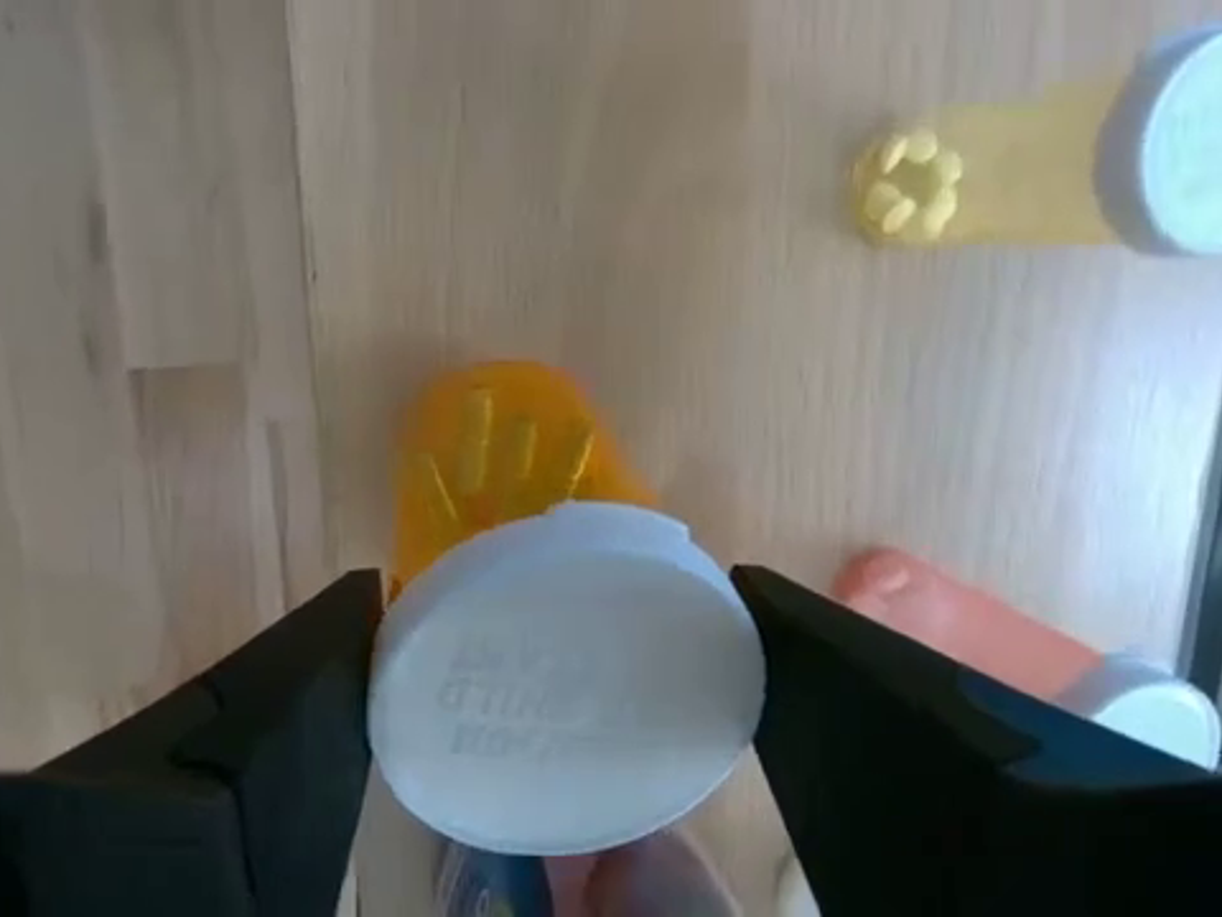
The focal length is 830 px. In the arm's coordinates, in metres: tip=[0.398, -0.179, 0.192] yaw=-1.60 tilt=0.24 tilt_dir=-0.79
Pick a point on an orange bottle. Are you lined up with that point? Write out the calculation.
Orange bottle: pixel (512, 472)
Spot straight below the gripper: (569, 599)
Gap right in the picture: about -0.004 m
Gap up in the picture: about 0.014 m
Picture right, in the arm's axes = (cos(yaw), sin(yaw)) = (cos(-1.60), sin(-1.60)) = (-0.029, -1.000)
Picture up, in the arm's axes = (-sin(yaw), cos(yaw)) = (1.000, -0.029)
Move = gap right * picture right + gap up * picture up = -0.004 * (-0.029, -1.000) + 0.014 * (1.000, -0.029) = (0.014, 0.004) m
Goal = tip + move = (0.398, -0.179) + (0.014, 0.004) = (0.412, -0.175) m
Length of the move = sqrt(0.014^2 + 0.004^2) = 0.015 m
Lined up (within 0.02 m)? 0.015 < 0.02, so yes
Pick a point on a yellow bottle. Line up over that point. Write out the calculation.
Yellow bottle: pixel (1047, 166)
Spot straight below the gripper: (569, 599)
Gap right in the picture: about 0.069 m
Gap up in the picture: about 0.057 m
Picture right, in the arm's axes = (cos(yaw), sin(yaw)) = (cos(-1.60), sin(-1.60)) = (-0.029, -1.000)
Picture up, in the arm's axes = (-sin(yaw), cos(yaw)) = (1.000, -0.029)
Move = gap right * picture right + gap up * picture up = 0.069 * (-0.029, -1.000) + 0.057 * (1.000, -0.029) = (0.055, -0.071) m
Goal = tip + move = (0.398, -0.179) + (0.055, -0.071) = (0.453, -0.250) m
Length of the move = sqrt(0.055^2 + (-0.071)^2) = 0.090 m
Lined up already (within 0.02 m)? 0.090 >= 0.02, so no
